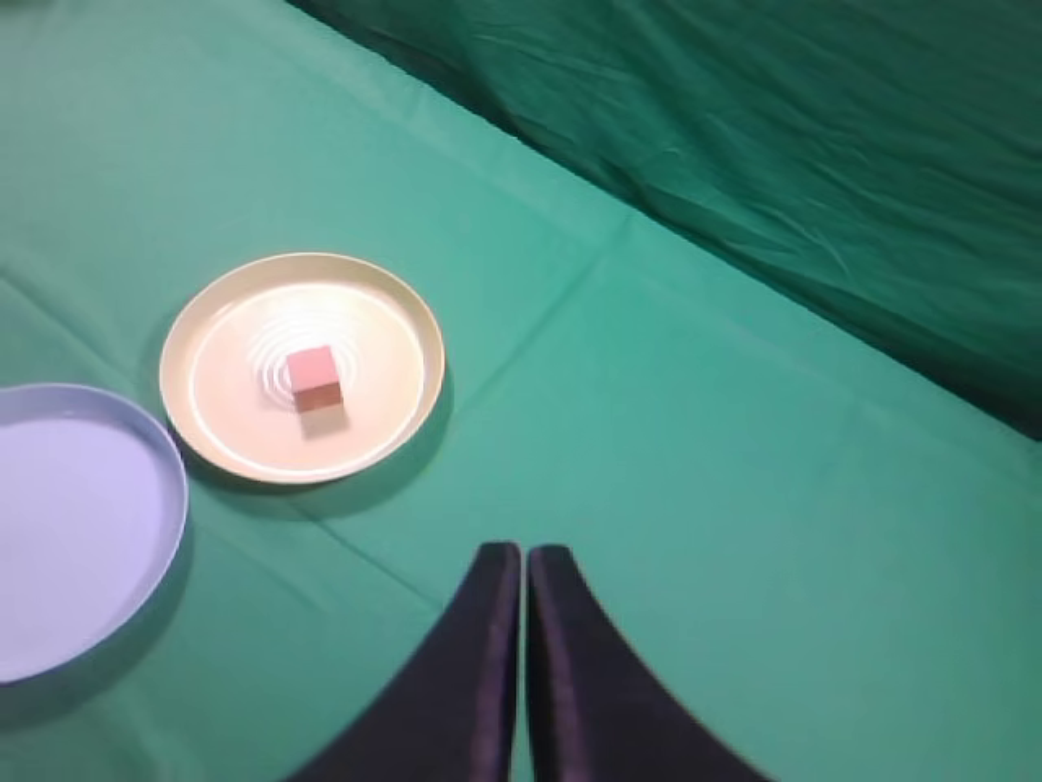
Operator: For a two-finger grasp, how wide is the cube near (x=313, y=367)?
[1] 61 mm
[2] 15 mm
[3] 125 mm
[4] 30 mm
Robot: [4]
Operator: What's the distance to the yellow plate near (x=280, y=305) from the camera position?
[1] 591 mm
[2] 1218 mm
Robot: [1]
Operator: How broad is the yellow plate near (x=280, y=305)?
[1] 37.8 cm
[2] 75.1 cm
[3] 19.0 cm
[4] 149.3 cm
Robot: [3]
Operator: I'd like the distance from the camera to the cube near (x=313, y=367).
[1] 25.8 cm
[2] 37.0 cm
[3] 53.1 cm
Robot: [3]
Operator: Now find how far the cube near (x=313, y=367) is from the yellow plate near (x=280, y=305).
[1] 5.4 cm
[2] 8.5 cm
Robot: [2]
